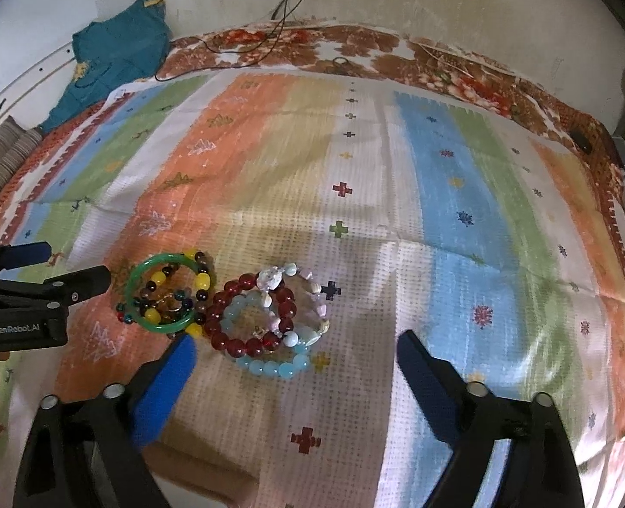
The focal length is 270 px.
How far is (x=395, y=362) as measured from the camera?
174 mm

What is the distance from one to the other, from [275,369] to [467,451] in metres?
0.144

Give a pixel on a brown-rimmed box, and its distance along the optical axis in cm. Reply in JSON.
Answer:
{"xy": [214, 472], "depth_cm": 12.7}

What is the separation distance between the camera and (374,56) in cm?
51.7

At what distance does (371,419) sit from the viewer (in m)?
0.150

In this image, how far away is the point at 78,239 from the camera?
0.224m

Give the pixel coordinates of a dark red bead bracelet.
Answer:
(231,343)

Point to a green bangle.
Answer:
[162, 327]

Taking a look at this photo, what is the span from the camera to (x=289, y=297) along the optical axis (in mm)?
193

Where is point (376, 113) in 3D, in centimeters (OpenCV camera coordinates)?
(10.2, -22.0, 37.1)

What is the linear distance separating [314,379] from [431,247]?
0.148 metres

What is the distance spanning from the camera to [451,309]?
0.198 metres

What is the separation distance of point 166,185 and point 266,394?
250 mm

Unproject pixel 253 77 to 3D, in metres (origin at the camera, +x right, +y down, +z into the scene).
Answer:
(-0.113, -0.352, 0.439)

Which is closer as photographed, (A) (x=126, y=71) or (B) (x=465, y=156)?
(B) (x=465, y=156)

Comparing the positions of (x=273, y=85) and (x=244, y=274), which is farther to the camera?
(x=273, y=85)

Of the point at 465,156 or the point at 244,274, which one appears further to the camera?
the point at 465,156

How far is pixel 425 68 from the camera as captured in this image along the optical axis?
1.653 ft

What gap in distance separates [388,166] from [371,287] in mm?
160

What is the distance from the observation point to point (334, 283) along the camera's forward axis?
0.211 m
